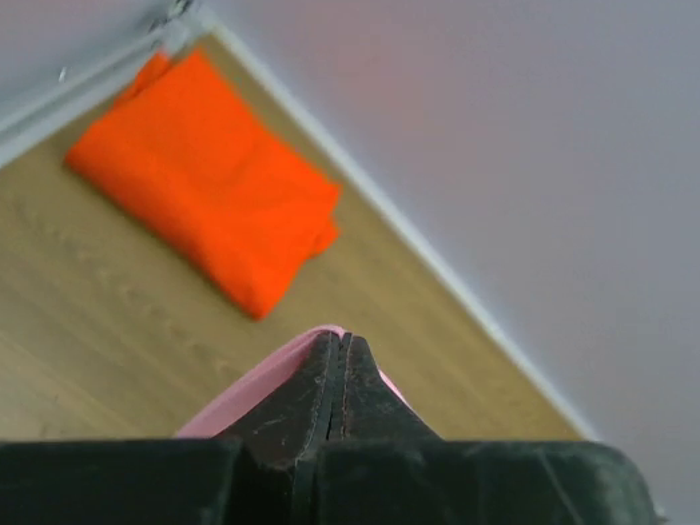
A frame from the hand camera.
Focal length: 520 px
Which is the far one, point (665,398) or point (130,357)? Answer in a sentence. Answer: It would be point (665,398).
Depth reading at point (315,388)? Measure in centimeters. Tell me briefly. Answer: 10.0 centimeters or so.
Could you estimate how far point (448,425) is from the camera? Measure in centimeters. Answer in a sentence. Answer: The depth is 65.9 centimeters.
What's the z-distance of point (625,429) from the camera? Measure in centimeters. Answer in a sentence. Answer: It's roughly 81.6 centimeters from the lens.
